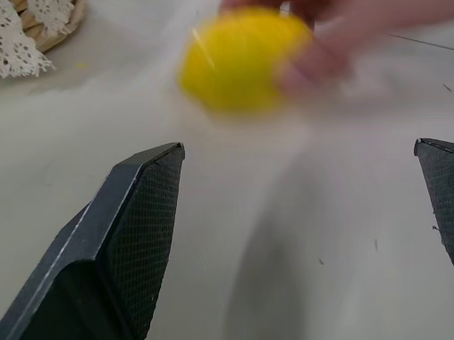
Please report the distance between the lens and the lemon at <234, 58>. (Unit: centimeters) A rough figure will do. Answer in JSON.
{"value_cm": 15}
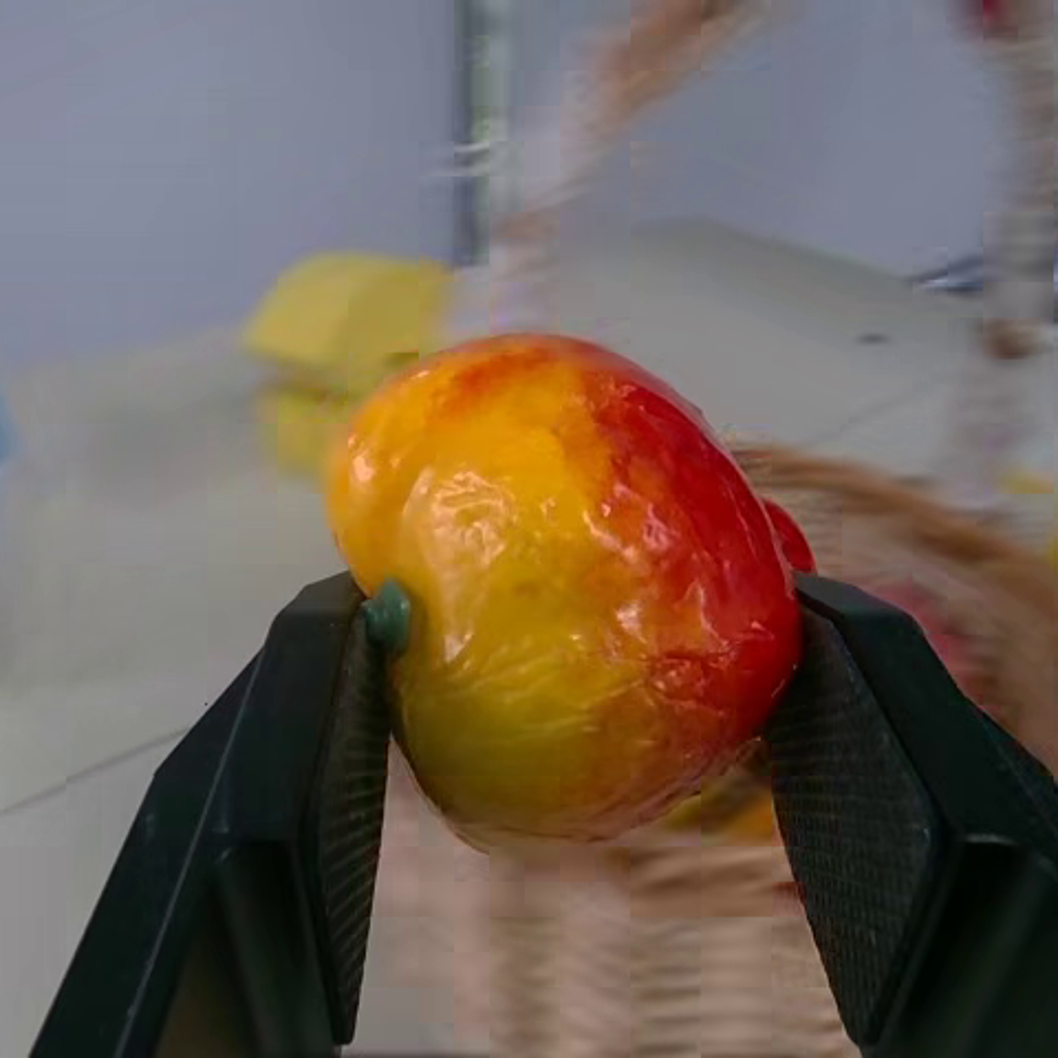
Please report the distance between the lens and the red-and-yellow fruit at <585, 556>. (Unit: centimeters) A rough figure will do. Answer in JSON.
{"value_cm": 8}
